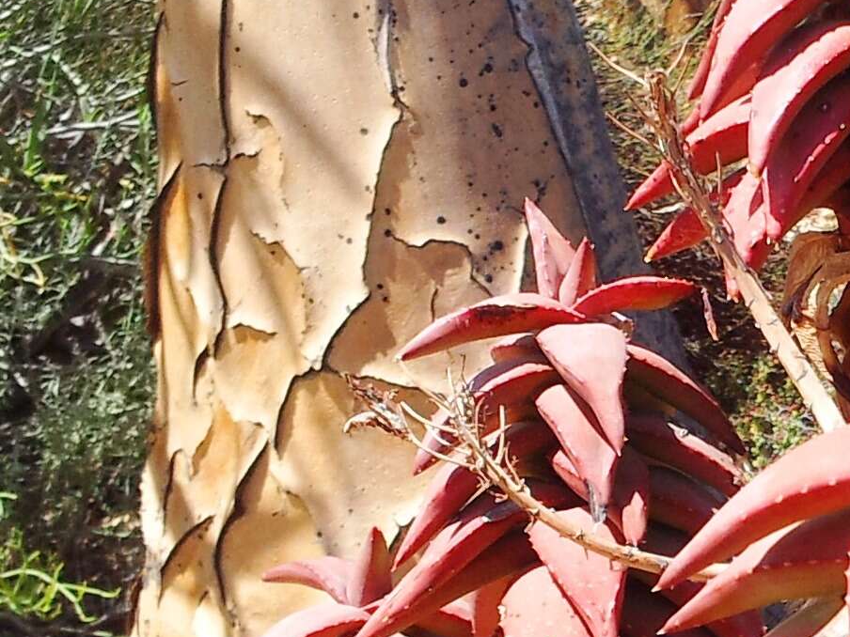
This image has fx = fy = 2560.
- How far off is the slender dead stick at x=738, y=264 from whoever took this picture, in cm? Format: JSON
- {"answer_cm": 130.3}
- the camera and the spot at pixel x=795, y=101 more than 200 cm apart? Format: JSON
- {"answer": false}
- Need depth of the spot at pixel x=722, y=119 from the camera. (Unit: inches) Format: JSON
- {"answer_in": 57.4}
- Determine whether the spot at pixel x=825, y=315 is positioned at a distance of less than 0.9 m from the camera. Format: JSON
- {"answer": false}
